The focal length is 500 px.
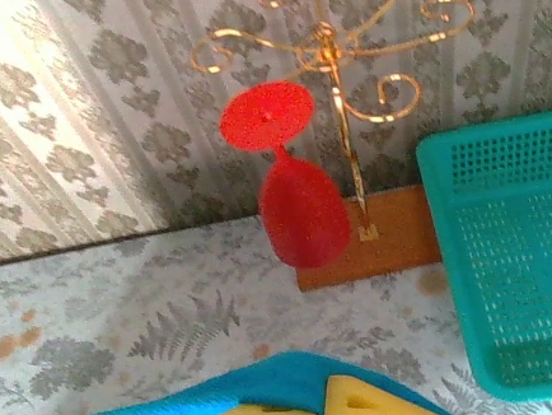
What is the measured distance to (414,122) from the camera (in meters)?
0.669

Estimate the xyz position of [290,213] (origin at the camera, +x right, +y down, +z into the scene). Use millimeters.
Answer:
(14, 5, 441)

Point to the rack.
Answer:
(336, 37)

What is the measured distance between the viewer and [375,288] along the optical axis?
2.106 feet

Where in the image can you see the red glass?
[296, 203]

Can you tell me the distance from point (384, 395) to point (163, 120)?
2.021 ft

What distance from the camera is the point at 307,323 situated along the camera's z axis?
63.6 centimetres

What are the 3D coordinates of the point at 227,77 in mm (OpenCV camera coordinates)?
(-59, -158, 611)

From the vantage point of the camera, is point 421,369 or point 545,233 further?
point 545,233

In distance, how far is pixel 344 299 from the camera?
0.643 meters

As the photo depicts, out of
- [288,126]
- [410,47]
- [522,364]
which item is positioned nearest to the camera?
[288,126]

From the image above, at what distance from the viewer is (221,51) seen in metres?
0.582

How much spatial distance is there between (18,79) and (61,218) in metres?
0.250

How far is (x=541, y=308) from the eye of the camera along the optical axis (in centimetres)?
56.2

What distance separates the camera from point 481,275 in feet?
1.992

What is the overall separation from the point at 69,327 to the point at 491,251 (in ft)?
1.958

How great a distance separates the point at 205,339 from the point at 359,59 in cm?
40.7

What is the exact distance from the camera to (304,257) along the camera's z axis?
1.537 feet

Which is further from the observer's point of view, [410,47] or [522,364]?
[410,47]
